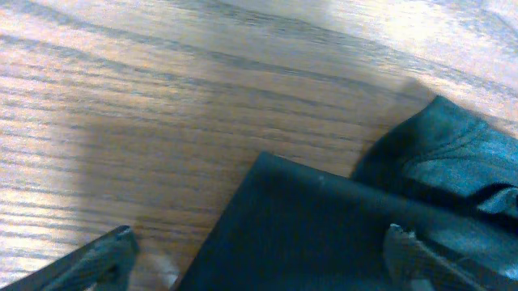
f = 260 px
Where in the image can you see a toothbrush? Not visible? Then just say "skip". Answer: skip
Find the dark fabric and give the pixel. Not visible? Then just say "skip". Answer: (324, 235)
